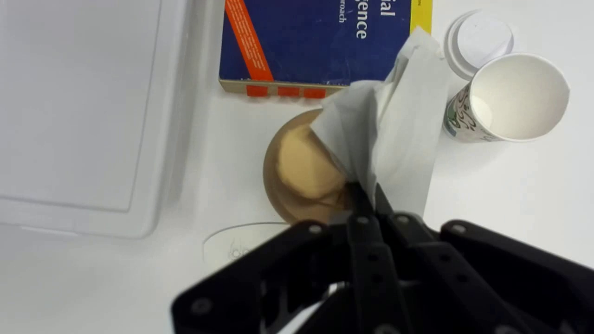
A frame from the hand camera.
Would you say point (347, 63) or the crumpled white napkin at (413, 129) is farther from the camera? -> point (347, 63)
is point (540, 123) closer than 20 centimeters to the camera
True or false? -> false
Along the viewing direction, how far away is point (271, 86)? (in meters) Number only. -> 0.400
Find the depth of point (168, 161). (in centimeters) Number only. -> 32.5
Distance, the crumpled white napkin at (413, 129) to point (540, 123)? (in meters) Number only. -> 0.243
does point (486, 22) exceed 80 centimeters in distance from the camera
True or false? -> false
